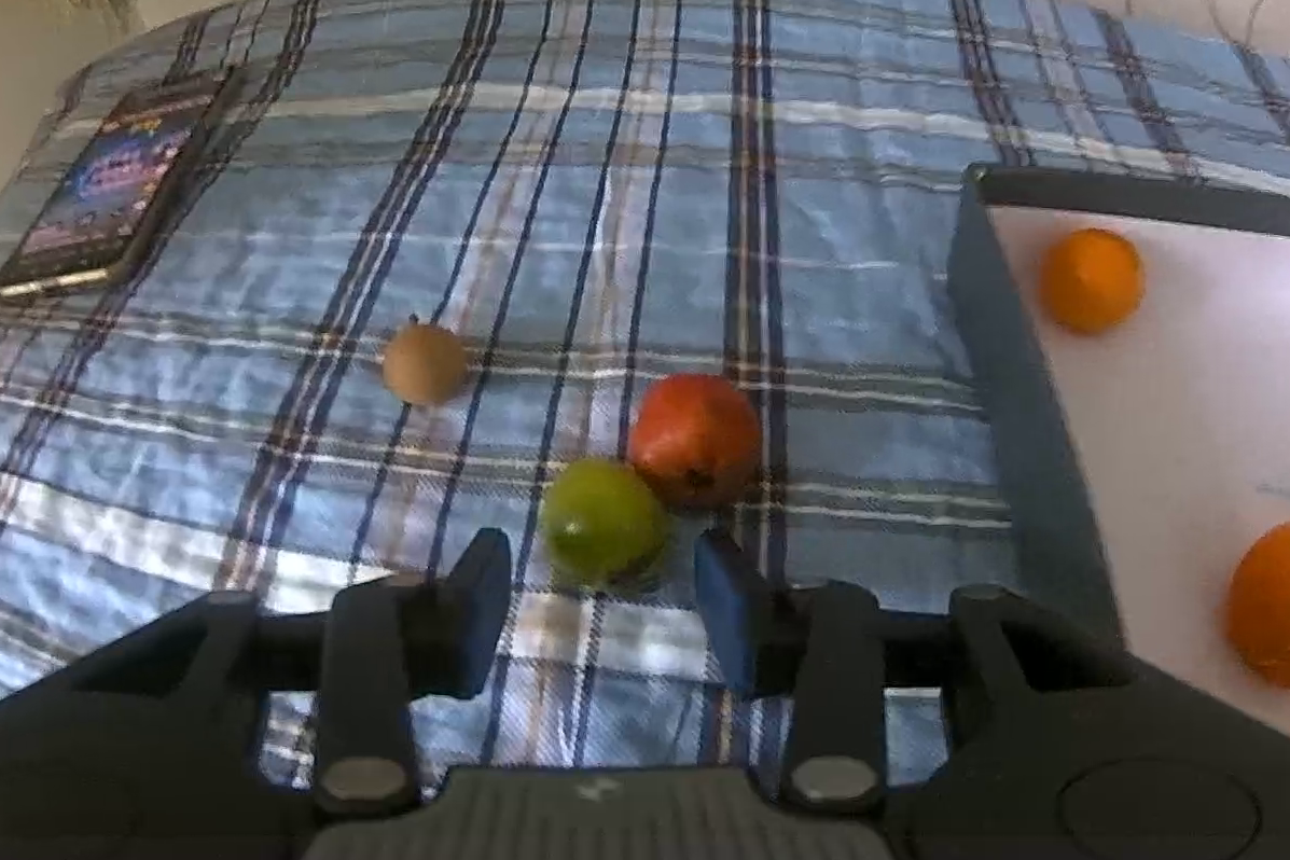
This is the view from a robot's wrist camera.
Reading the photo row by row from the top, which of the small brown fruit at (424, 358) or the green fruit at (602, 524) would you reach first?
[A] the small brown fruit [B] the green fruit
[A] the small brown fruit
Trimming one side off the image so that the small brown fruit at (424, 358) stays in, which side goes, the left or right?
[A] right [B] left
[A] right
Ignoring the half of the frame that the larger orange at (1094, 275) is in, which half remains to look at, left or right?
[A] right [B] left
[B] left
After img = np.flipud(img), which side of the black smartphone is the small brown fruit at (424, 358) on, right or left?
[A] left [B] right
[B] right
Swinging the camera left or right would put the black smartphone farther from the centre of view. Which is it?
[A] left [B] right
[B] right
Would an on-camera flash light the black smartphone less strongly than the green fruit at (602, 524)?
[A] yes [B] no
[A] yes
